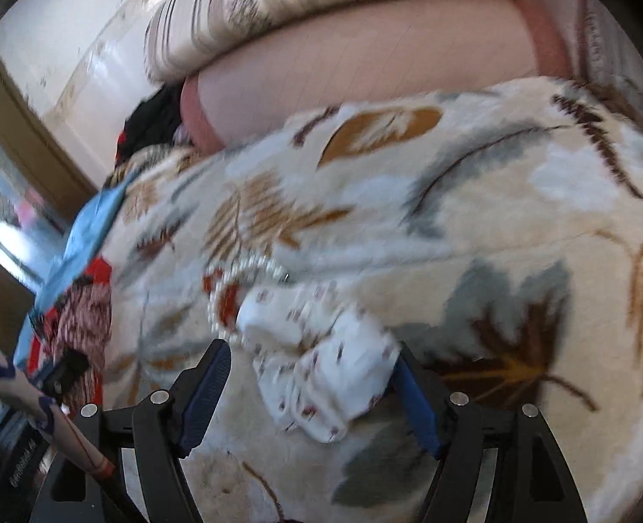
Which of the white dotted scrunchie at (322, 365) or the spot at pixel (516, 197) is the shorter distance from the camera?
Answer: the white dotted scrunchie at (322, 365)
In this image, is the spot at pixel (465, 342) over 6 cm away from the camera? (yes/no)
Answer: yes
